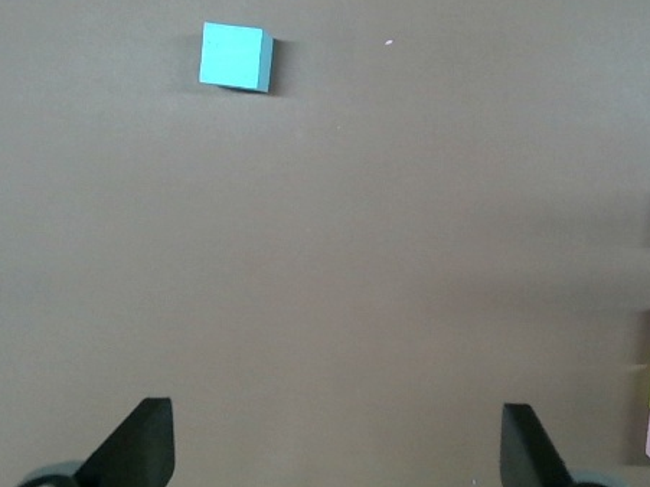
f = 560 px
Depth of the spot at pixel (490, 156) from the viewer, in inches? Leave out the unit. 24.1
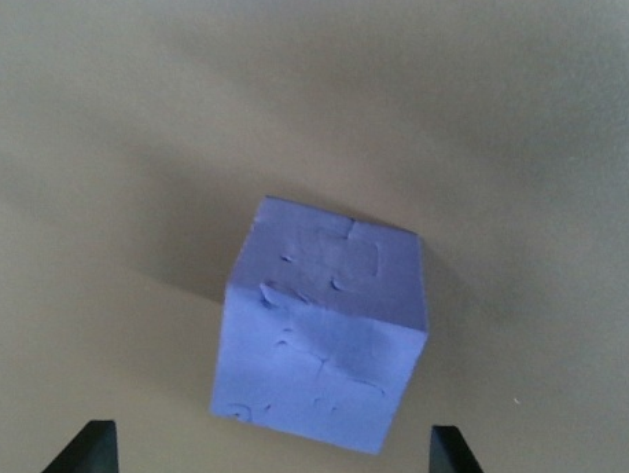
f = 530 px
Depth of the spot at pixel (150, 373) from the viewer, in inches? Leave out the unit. 10.5
